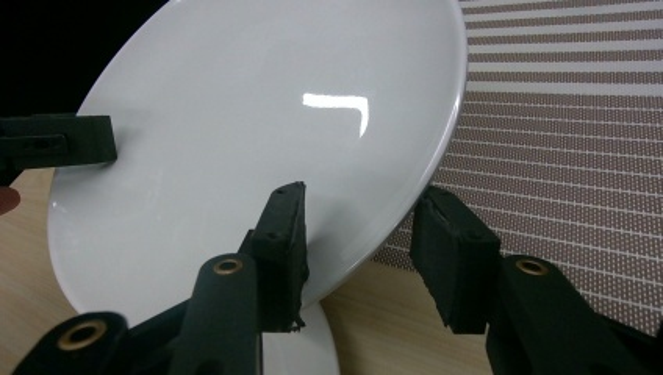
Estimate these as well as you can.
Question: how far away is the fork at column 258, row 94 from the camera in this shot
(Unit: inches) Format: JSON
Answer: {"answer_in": null}

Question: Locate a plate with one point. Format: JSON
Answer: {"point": [258, 124]}

